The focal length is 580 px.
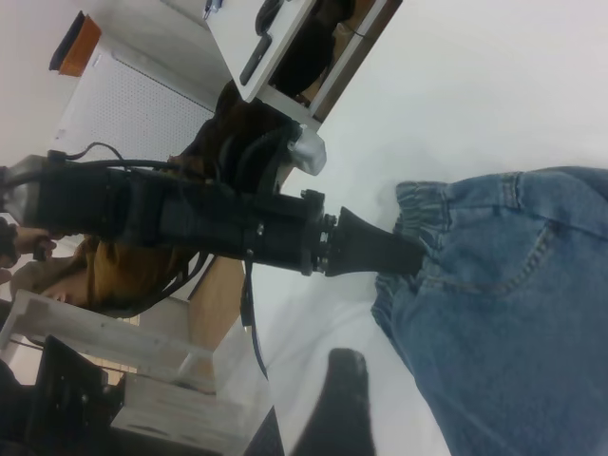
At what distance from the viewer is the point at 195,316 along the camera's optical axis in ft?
7.792

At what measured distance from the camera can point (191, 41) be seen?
2.156 meters

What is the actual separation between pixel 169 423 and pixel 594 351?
93.5 cm

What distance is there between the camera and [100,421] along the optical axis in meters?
1.010

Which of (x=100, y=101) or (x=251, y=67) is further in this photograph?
(x=100, y=101)

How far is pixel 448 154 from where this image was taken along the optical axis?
0.516 metres

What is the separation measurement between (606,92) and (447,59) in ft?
0.661

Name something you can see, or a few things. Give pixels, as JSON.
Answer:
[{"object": "waistband", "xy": [413, 223]}]

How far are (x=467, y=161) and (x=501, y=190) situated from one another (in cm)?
11.7

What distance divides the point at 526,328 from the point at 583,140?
0.142 meters

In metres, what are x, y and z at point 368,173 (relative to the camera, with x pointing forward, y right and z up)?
(0.619, 0.074, 0.064)

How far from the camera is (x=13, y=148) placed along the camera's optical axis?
2.211 m

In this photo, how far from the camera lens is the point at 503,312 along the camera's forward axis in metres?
0.362

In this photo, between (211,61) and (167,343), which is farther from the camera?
(211,61)

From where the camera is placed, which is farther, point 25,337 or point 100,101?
point 100,101

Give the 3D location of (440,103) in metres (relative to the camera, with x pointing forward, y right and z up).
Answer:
(0.556, 0.135, 0.125)

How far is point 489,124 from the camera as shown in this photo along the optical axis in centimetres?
48.5

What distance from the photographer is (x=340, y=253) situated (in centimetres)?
42.9
